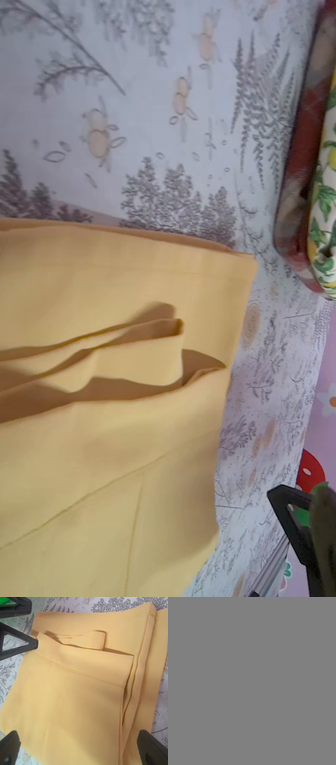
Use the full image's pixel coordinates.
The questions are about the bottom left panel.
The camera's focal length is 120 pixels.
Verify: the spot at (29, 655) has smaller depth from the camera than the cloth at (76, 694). no
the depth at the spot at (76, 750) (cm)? Its depth is about 15.8 centimetres.
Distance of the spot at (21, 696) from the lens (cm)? The depth is 21.8 centimetres.
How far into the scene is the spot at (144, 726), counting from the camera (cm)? It's about 15.1 centimetres away.
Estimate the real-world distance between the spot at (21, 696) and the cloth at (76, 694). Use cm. About 11.2 centimetres apart.
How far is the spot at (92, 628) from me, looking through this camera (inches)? The depth is 7.9 inches.
